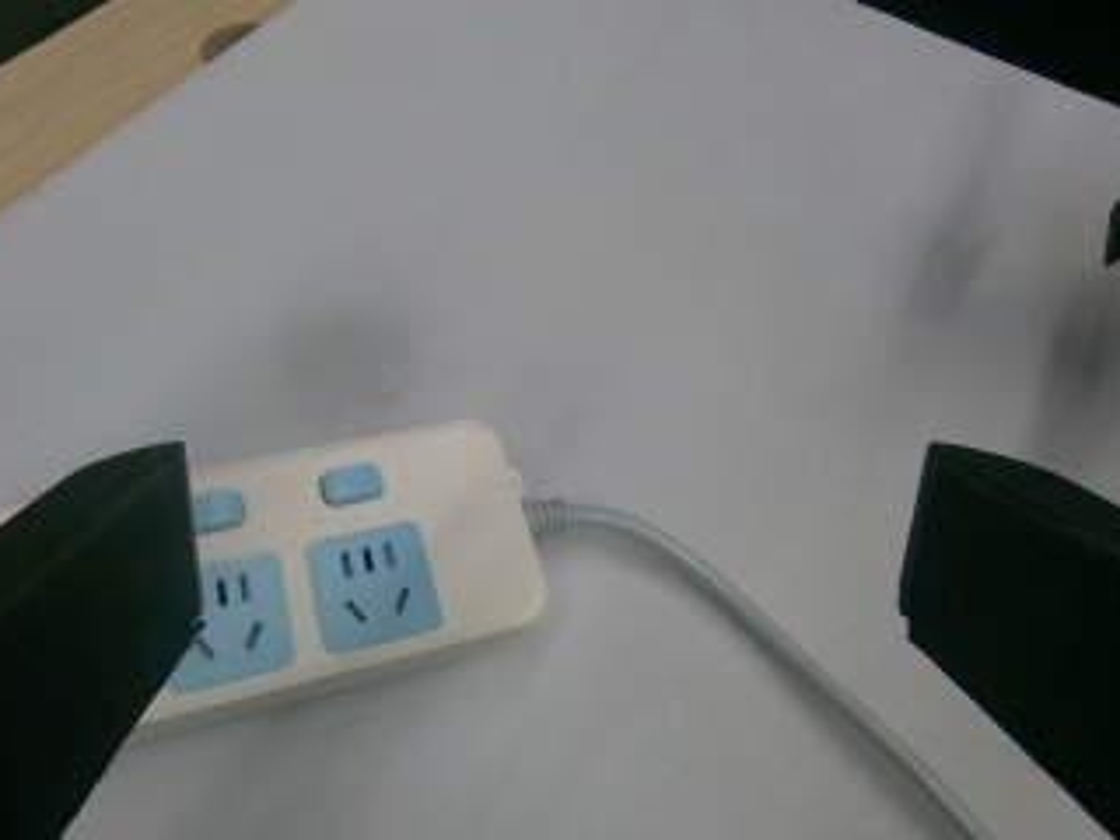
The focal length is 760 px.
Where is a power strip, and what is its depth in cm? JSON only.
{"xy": [362, 537], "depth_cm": 23.0}
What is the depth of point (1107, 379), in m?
0.331
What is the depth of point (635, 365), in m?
0.308
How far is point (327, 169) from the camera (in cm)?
34.1
